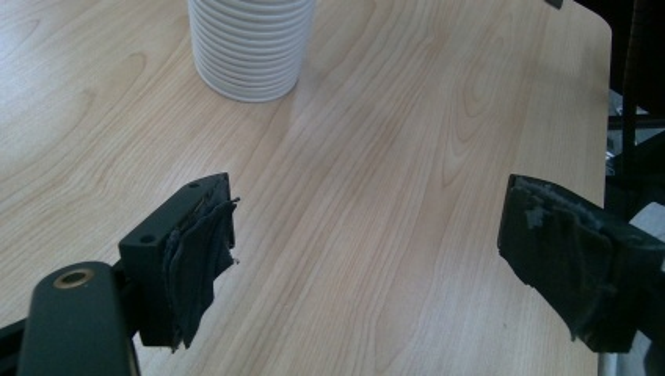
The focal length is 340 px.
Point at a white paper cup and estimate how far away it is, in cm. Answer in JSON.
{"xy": [250, 33], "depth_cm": 18.2}
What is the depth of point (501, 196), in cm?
24.5
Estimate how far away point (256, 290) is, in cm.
17.7
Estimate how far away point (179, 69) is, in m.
0.23
